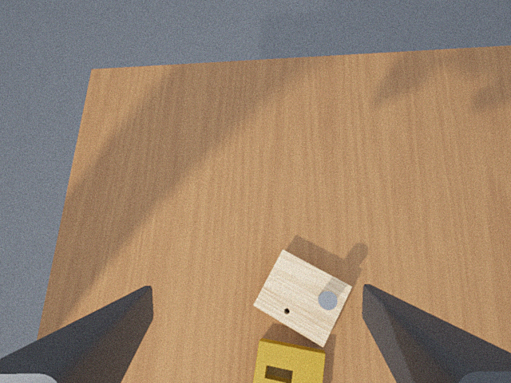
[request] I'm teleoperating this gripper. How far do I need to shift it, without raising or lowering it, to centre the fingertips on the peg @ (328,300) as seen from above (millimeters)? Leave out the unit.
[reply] 41
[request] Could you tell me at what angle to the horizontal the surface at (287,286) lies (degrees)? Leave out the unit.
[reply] 0
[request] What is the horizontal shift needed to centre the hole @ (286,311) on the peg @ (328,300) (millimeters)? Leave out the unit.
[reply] 42
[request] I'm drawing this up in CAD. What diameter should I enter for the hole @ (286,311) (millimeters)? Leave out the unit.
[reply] 6
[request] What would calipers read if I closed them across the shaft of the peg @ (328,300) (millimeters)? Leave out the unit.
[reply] 17
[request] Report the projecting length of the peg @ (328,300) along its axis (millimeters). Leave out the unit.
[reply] 42
